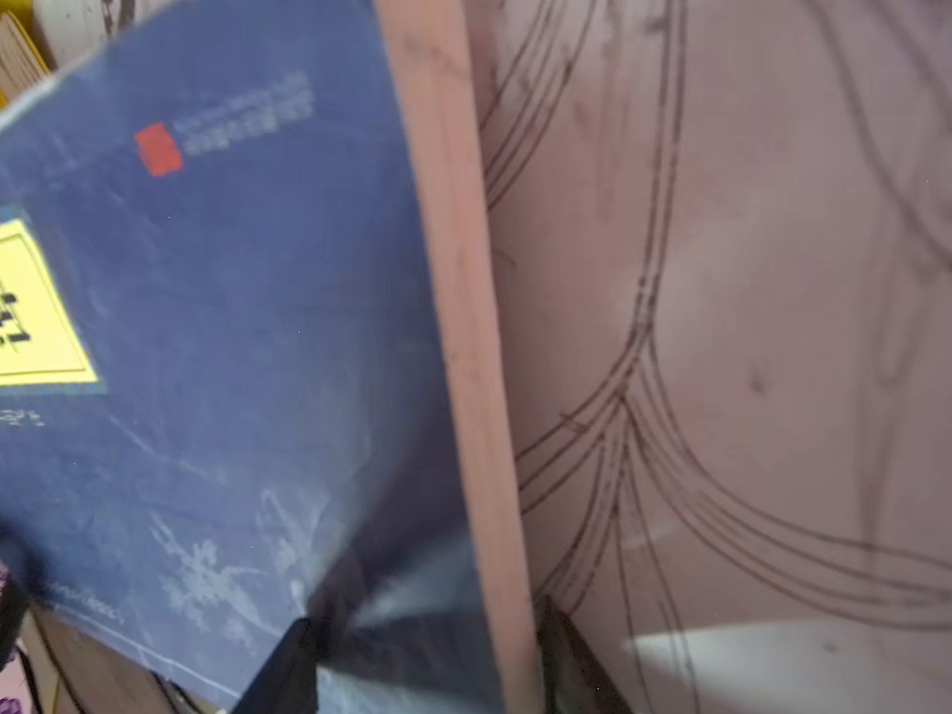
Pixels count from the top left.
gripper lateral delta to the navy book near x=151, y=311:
0.043 m to the left
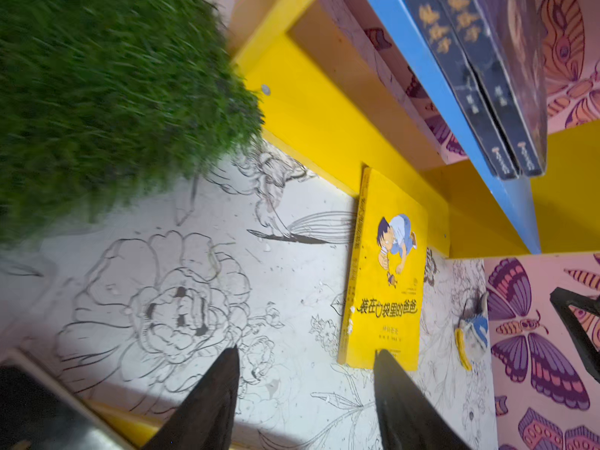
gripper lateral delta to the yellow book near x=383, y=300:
0.096 m to the right
